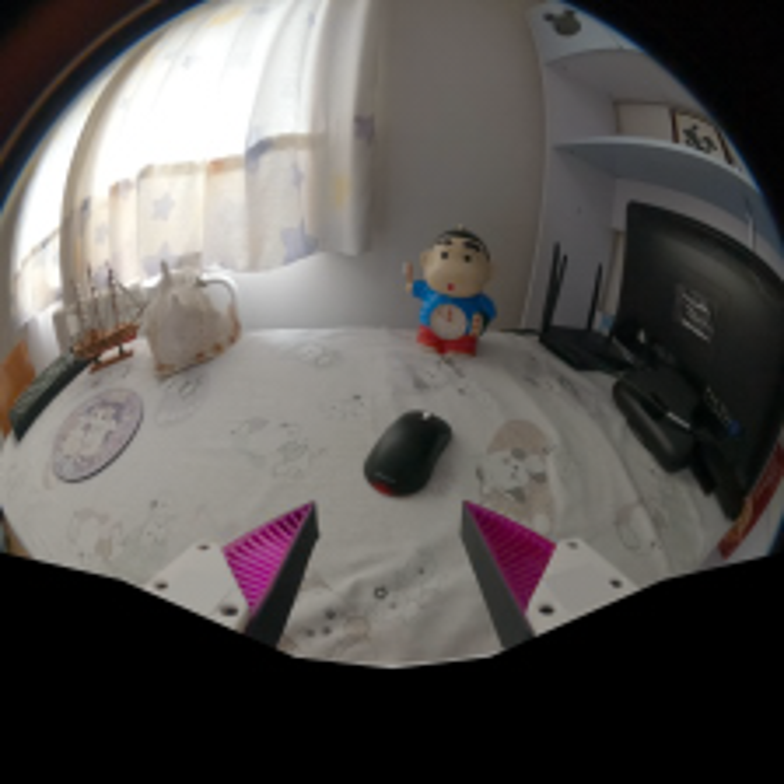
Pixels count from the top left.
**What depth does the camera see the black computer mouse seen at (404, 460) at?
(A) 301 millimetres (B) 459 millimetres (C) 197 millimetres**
A

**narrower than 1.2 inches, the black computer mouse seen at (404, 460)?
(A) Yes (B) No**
B

